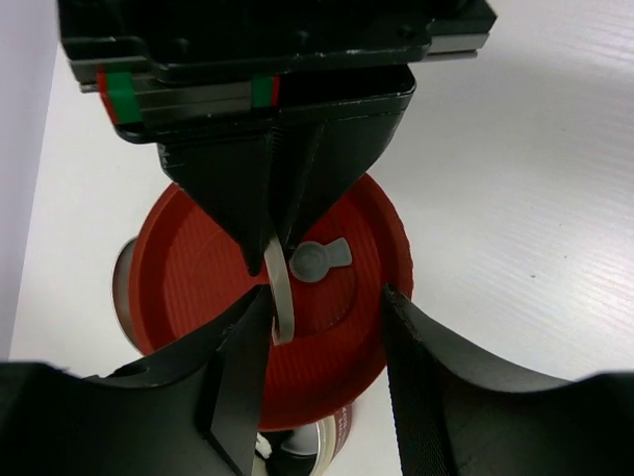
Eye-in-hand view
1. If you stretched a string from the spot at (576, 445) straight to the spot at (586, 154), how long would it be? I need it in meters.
0.240 m
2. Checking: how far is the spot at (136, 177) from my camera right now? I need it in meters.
0.418 m
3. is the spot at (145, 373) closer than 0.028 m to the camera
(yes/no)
no
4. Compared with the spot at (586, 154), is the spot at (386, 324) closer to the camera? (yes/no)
yes
